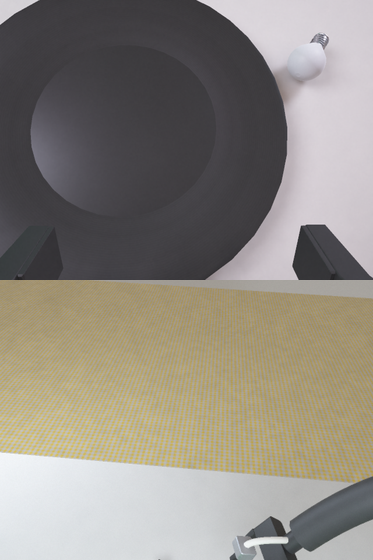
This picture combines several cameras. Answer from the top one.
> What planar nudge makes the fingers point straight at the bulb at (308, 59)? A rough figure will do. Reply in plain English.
To center the bulb at (308, 59) on the tool axis, the gripper moves 11 centimetres right and 6 centimetres up.
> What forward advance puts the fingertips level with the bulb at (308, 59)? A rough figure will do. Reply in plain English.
Measured along the approach axis, the fingertips are short of the bulb at (308, 59) by 15 centimetres.
